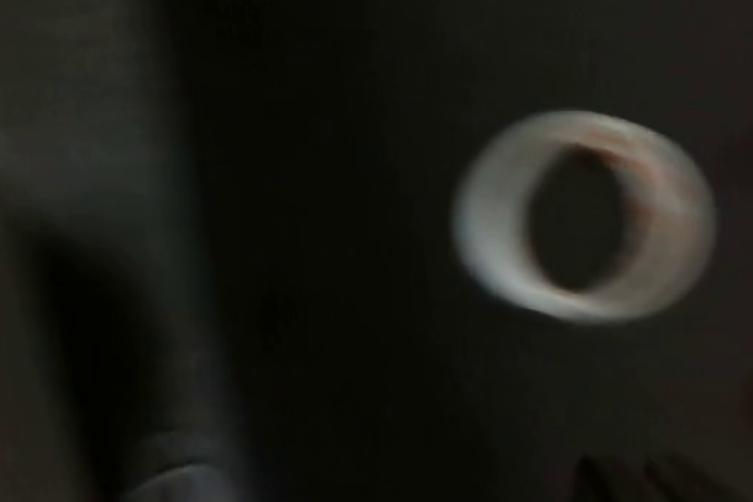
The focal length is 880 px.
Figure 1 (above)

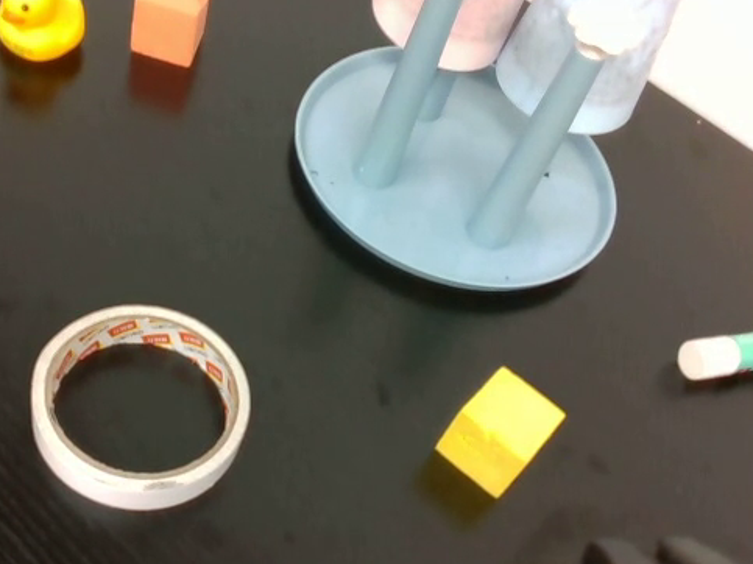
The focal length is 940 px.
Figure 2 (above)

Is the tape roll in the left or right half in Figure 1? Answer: Right
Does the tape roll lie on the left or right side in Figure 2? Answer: Left
